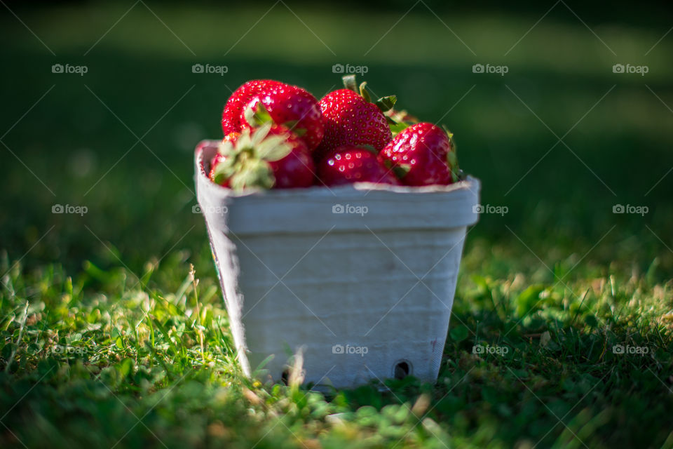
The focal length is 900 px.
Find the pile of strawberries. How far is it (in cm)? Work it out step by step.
Pixel: (327, 140)
Opposite edges: (223, 132), (455, 149)
Size in the image = √((455 - 223)² + (149 - 132)²) = 233 px
Physical size ≈ 9.6 cm
Depth = focal length · physical size / size in the image = 900 · 9.6 / 233 = 37.1 cm
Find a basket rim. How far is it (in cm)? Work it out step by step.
Pixel: (324, 190)
Opposite edges: (196, 175), (478, 190)
Size in the image = √((478 - 196)² + (190 - 175)²) = 282 px
Physical size ≈ 11.0 cm
Depth = focal length · physical size / size in the image = 900 · 11.0 / 282 = 35.1 cm
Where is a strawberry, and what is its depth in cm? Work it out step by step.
Pixel: (263, 160)
Opposite edges: (213, 162), (312, 158)
Size in the image = √((312 - 213)² + (162 - 158)²) = 99 px
Physical size ≈ 3.9 cm
Depth = focal length · physical size / size in the image = 900 · 3.9 / 99 = 35.5 cm
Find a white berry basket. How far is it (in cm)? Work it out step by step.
Pixel: (338, 273)
Opposite edges: (214, 261), (454, 288)
Size in the image = √((454 - 214)² + (288 - 261)²) = 242 px
Physical size ≈ 9.7 cm
Depth = focal length · physical size / size in the image = 900 · 9.7 / 242 = 36.1 cm
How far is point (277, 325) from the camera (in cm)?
36.7
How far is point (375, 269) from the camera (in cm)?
36.3
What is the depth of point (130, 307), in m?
0.45
